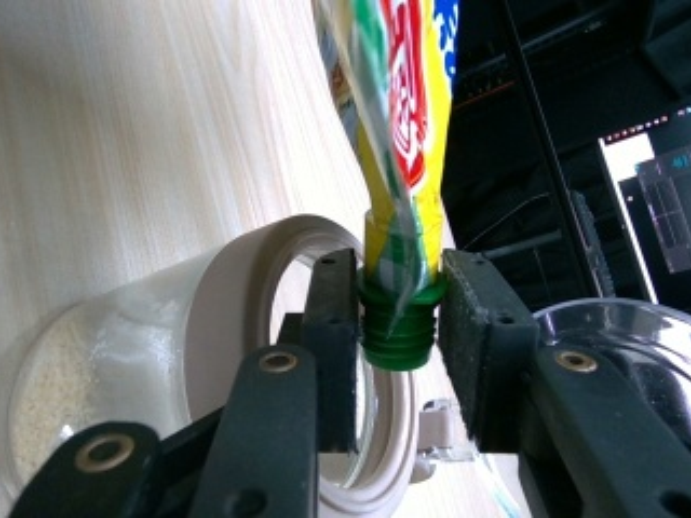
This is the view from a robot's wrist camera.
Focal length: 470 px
- larger camera distance the point at (132, 162) or the point at (510, 307): the point at (132, 162)
- depth diff the point at (508, 221) - the point at (571, 145): 10.6 inches
- closest between the point at (171, 223) and the point at (452, 128): the point at (171, 223)
- the point at (314, 147) range from camera: 13.4 inches
- the point at (314, 147) ↔ the point at (452, 128) distance: 72.6 inches
